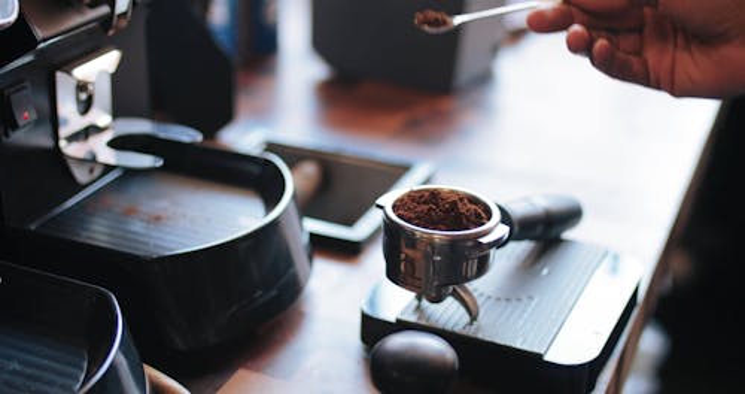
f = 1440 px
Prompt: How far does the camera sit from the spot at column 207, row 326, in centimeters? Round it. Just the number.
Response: 88

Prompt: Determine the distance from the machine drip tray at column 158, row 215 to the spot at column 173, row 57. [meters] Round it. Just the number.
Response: 0.22

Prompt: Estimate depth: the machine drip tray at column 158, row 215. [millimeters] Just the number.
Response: 972

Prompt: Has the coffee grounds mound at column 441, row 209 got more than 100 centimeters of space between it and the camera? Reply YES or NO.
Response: NO

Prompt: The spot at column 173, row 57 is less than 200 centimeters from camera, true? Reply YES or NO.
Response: YES

